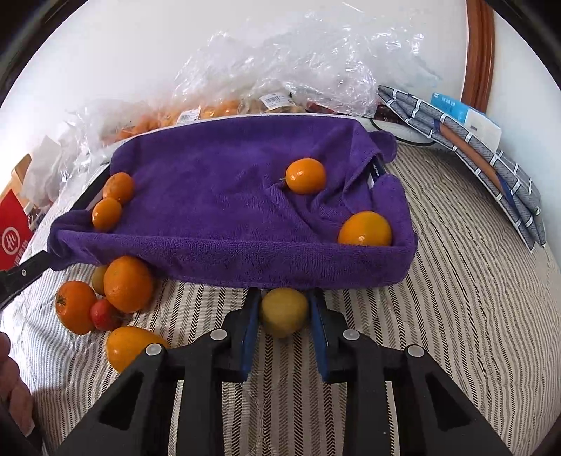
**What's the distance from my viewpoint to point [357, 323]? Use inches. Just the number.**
4.6

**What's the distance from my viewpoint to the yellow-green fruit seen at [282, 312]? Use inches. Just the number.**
4.0

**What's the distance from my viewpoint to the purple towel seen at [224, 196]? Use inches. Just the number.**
7.2

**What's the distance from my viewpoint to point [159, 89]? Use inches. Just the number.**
12.9

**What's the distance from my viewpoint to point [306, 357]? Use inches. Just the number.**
4.1

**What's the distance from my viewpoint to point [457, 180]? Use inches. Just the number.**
8.5

